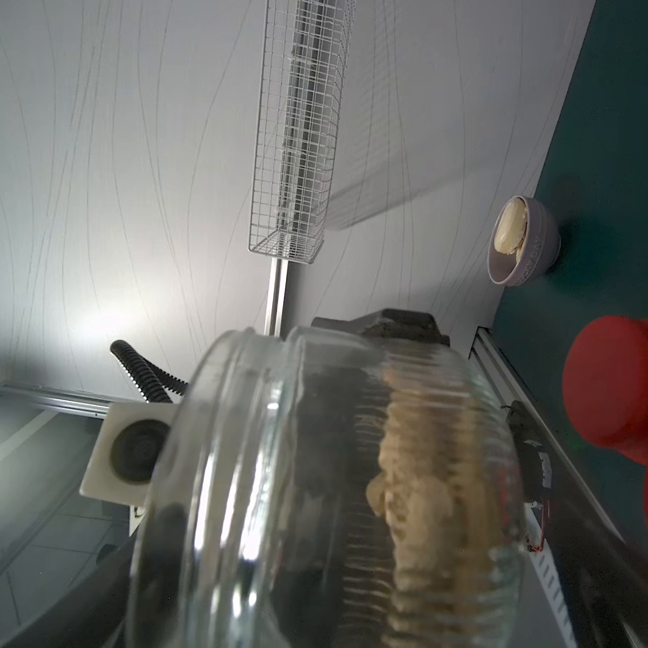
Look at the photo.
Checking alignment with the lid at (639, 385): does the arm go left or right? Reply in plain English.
Relative to the end effector, the lid at (639, 385) falls on the right.

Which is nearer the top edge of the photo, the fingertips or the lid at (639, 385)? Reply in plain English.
The lid at (639, 385) is closer to the top edge than the fingertips.

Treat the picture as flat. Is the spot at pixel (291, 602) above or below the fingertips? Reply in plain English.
In the picture, the spot at pixel (291, 602) is below the fingertips.

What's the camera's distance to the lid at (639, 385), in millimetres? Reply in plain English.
The lid at (639, 385) lies at roughly 169 millimeters from the camera.

